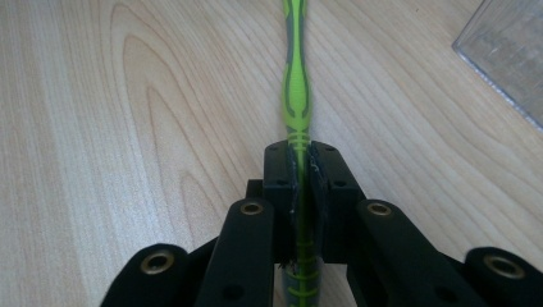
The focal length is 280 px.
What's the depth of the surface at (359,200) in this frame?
approximately 72 millimetres
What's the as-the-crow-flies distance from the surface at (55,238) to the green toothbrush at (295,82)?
approximately 109 millimetres
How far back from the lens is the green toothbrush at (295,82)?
approximately 105 millimetres
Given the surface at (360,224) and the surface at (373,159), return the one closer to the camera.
the surface at (360,224)
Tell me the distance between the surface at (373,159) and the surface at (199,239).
approximately 79 millimetres
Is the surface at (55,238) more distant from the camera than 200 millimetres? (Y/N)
N
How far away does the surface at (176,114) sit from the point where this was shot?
approximately 128 millimetres
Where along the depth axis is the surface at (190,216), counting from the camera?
approximately 109 millimetres
